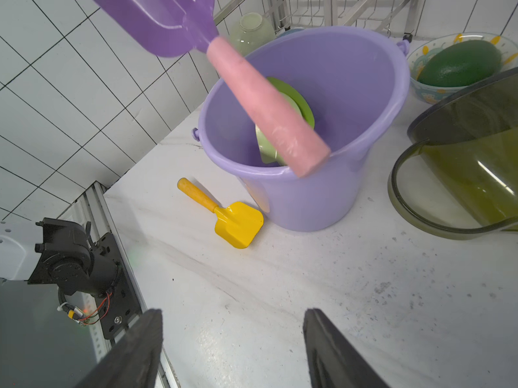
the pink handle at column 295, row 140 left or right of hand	right
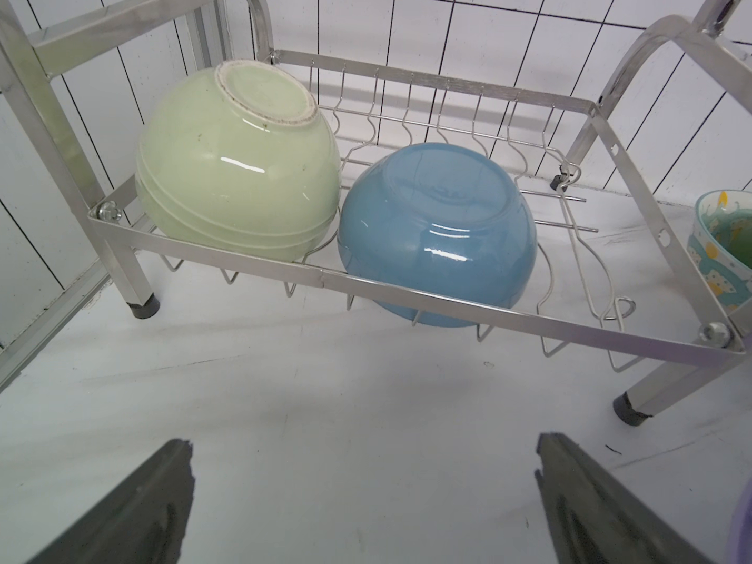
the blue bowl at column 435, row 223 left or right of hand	right
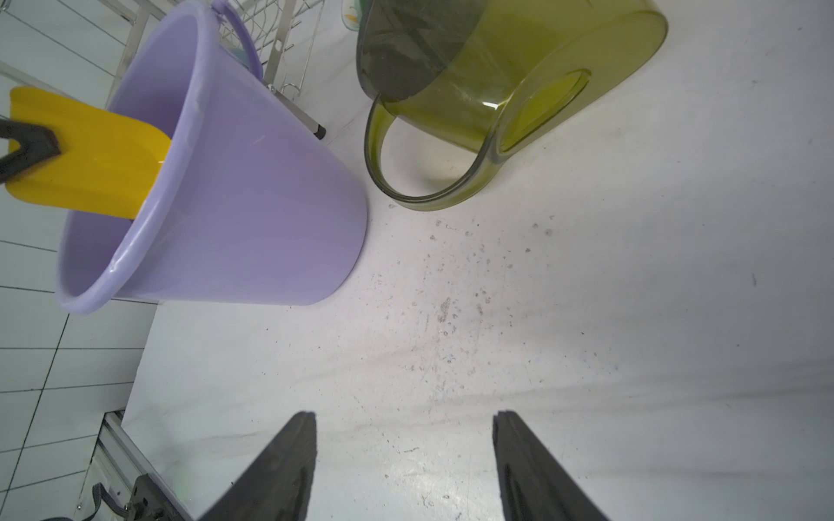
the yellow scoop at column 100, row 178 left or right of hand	left
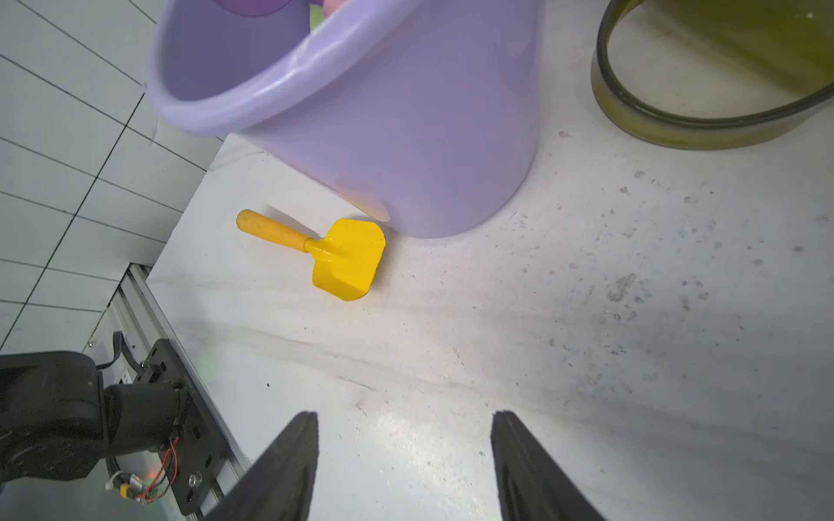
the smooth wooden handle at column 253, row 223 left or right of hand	left
